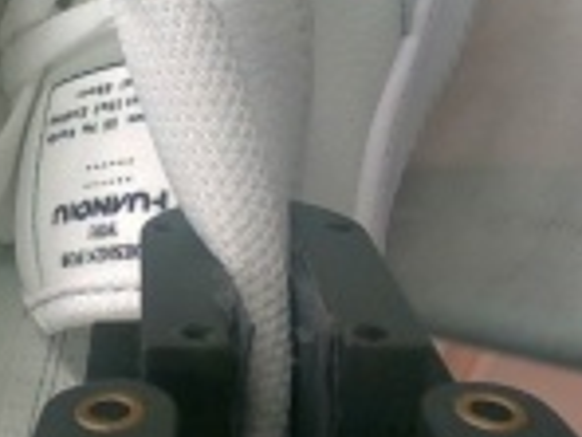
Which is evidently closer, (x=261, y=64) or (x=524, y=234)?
(x=261, y=64)

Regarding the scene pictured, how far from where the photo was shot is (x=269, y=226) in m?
0.097

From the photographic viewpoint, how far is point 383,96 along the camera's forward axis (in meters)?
0.170

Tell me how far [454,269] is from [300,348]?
91mm

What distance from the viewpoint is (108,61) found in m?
0.148

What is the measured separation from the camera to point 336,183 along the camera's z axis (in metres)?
0.156

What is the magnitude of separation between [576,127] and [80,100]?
10.1cm

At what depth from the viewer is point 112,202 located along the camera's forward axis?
13.0 cm

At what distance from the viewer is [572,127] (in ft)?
0.606

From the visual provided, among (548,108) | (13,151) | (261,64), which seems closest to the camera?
(261,64)

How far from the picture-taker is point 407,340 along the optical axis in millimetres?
79

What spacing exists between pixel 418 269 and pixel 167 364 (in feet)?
0.361

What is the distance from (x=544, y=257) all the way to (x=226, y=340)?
101 mm

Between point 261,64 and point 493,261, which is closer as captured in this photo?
point 261,64

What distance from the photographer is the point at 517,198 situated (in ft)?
0.592

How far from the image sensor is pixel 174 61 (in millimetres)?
98

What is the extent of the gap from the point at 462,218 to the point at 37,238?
0.089m

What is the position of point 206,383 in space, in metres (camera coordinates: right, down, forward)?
(-0.008, 0.015, 0.078)

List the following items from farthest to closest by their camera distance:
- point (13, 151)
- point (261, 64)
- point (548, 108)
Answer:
point (548, 108)
point (13, 151)
point (261, 64)

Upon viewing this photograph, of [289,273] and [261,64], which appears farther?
[261,64]

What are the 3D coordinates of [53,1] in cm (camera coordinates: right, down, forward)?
(-4.6, -4.2, 16.1)

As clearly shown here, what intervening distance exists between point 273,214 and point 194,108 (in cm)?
1.5

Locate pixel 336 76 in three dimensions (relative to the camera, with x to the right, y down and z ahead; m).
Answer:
(0.008, -0.026, 0.158)
